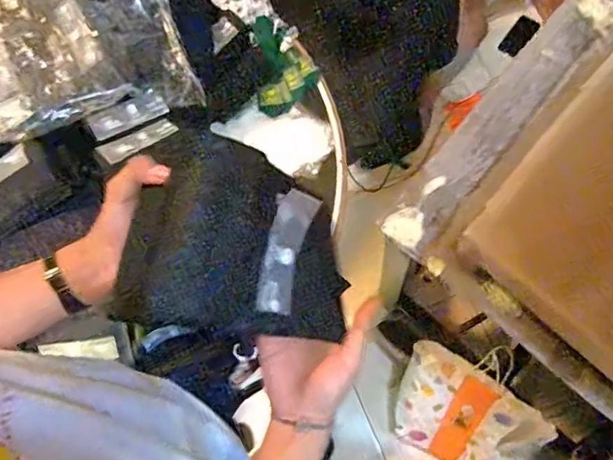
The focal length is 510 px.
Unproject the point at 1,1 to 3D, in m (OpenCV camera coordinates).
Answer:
(-0.451, -0.339, 0.816)

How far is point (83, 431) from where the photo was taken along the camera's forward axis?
1.181 feet

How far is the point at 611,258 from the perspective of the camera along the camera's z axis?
2.026 ft

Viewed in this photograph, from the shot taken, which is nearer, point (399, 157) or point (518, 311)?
point (518, 311)

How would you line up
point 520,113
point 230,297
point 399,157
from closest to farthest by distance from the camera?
point 230,297
point 520,113
point 399,157

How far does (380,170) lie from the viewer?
4.972ft

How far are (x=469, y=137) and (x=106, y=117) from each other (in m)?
0.538

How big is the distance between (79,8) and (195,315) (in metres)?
0.566

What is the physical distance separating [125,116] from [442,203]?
0.490 meters

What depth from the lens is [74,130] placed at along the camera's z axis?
0.725m

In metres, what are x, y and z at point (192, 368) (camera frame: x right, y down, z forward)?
(-0.089, 0.108, 0.403)

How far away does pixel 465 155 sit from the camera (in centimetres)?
75.5

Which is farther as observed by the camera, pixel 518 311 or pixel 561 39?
pixel 561 39

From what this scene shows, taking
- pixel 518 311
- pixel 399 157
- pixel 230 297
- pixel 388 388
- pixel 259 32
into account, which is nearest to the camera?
pixel 230 297

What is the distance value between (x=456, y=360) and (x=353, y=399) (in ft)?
1.088

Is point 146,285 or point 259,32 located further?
point 259,32

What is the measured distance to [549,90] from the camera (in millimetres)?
775

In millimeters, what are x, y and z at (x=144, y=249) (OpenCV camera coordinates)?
(-127, 15, 414)

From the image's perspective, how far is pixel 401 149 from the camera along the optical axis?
4.922ft

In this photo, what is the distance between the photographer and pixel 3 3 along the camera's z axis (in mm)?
816

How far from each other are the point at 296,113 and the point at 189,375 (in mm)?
722

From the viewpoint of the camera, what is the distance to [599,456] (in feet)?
3.614

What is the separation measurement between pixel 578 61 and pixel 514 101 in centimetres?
11.9
